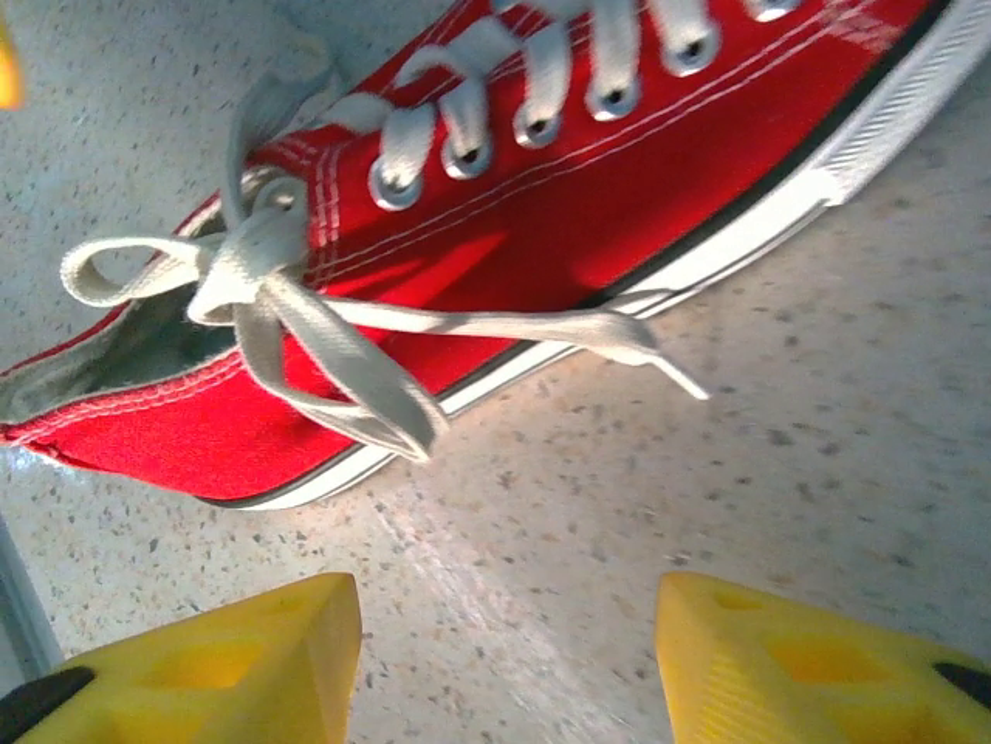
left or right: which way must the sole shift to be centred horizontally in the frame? left
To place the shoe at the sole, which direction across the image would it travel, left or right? right
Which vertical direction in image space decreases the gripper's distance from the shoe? up
